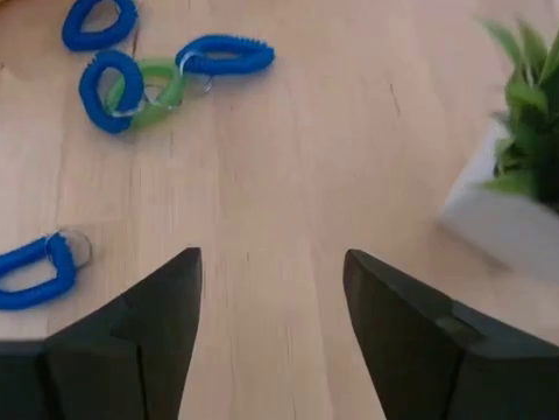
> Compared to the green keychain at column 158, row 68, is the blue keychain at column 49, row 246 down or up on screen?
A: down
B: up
A: down
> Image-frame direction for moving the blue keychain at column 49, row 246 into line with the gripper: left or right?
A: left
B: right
B: right
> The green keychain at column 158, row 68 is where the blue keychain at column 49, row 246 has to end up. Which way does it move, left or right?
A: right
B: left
A: right
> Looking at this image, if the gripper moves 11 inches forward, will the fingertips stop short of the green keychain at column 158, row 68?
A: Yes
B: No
B: No
